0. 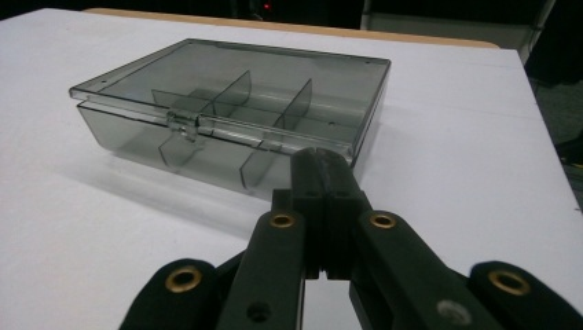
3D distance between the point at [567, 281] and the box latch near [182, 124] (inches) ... 8.1
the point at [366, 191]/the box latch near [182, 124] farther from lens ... point at [366, 191]
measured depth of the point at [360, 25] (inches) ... 60.5
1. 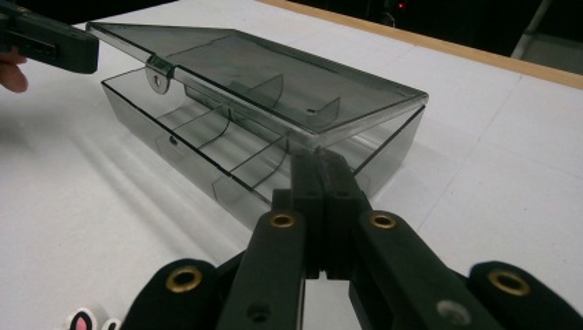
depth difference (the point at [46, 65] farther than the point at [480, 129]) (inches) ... 3.2
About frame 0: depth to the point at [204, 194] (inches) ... 7.5
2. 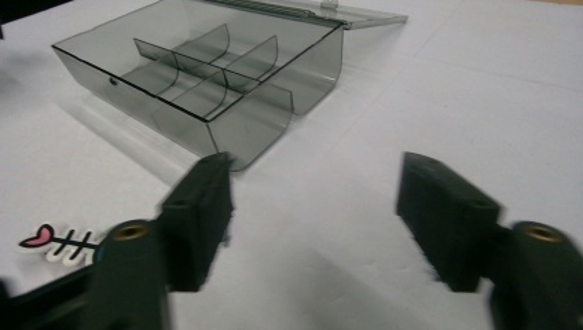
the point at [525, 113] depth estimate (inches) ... 7.3
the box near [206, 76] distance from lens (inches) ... 9.1
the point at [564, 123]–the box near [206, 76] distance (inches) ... 9.4
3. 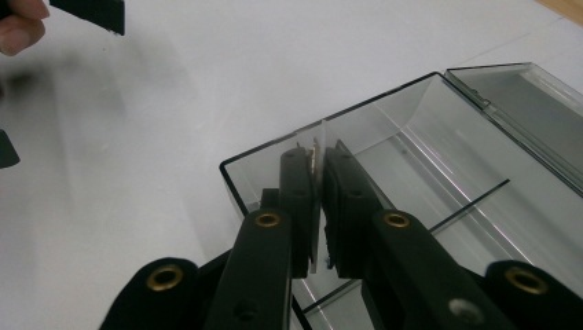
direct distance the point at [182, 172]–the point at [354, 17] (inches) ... 7.7
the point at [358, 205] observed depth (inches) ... 2.9
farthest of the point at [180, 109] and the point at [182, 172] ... point at [180, 109]
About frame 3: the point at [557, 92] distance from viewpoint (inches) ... 8.4
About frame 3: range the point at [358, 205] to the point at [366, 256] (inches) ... 0.5
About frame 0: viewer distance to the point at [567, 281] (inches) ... 5.6
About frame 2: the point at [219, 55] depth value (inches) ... 10.9
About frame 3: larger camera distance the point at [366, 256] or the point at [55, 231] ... point at [55, 231]
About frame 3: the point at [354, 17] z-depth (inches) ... 10.1
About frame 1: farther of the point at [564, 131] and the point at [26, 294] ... point at [564, 131]
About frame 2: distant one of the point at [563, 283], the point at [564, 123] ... point at [564, 123]
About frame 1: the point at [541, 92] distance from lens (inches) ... 11.3
